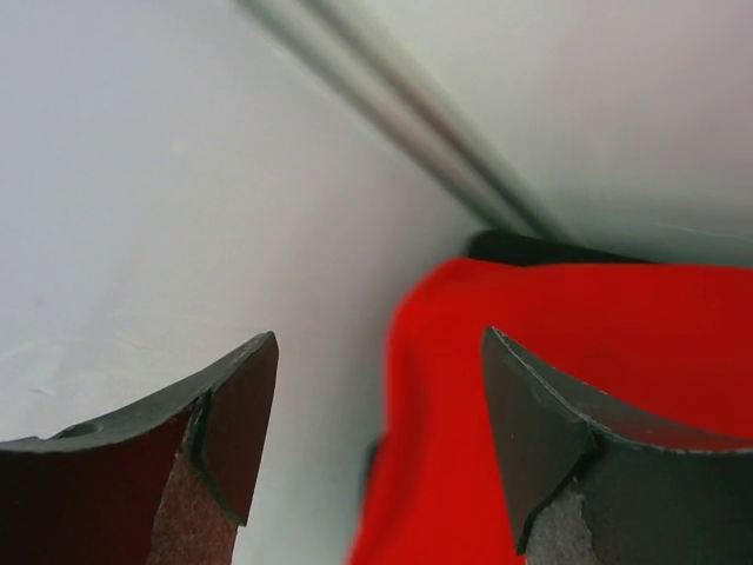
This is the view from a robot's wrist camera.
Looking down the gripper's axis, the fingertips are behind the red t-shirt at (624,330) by 3.2 cm.
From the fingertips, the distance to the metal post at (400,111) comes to 15.6 cm.
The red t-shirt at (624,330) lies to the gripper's right.
